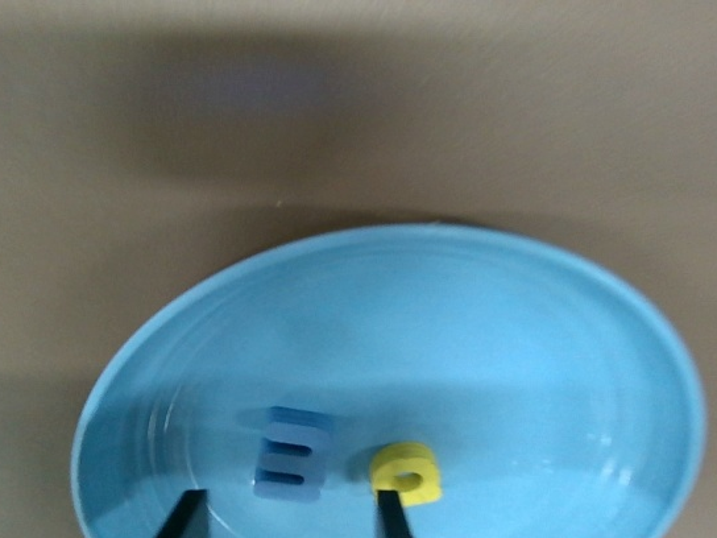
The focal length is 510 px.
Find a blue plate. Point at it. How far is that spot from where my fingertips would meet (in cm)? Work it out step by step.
Where the fingertips would meet: at (290, 515), depth ≈ 16.4 cm
Blue plate: at (484, 346), depth ≈ 15.9 cm
Ahead = object depth − fingertip depth = 15.9 − 16.4 = -0.5 cm
Right of the fingertips ≈ 6.0 cm
Down from the fingertips ≈ -5.5 cm
Total distance = √(ahead² + right² + down²) = √((-0.5)² + 6.0² + (-5.5)²) = 8.2 cm
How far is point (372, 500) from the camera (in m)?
0.193
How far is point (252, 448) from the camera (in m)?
0.176
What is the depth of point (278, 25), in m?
0.115
